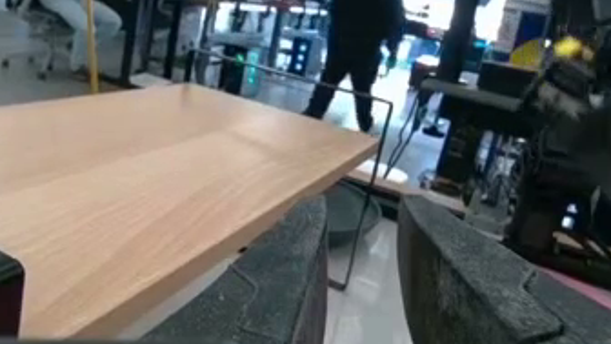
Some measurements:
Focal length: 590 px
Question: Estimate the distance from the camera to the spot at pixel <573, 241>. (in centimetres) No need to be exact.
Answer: Around 74 cm

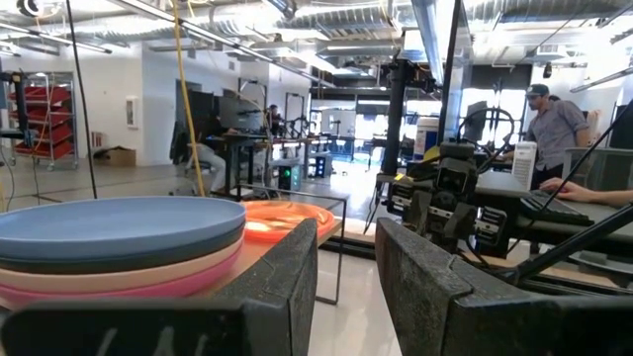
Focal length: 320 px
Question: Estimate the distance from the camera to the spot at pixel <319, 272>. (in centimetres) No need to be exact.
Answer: Around 64 cm

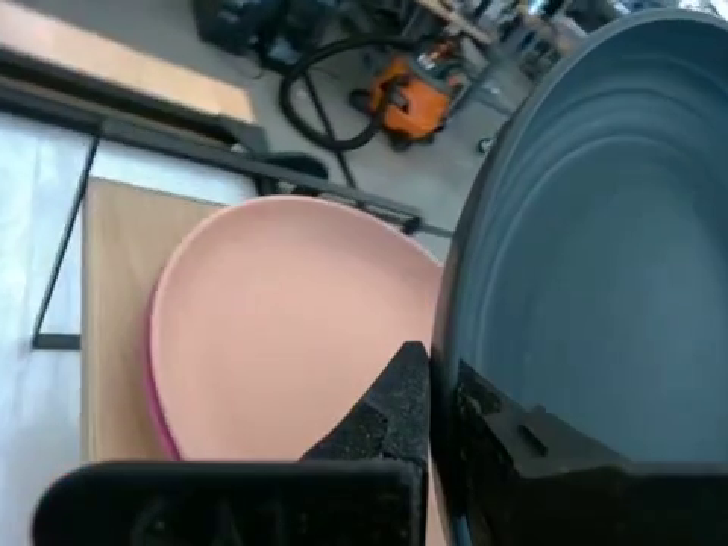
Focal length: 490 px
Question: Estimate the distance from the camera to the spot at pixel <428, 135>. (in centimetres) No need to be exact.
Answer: Around 284 cm

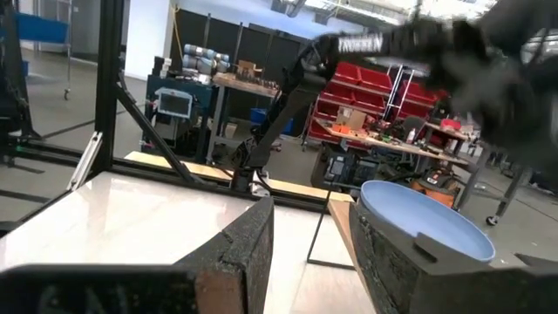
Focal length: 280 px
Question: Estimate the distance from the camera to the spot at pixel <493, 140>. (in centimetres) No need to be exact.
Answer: Around 29 cm

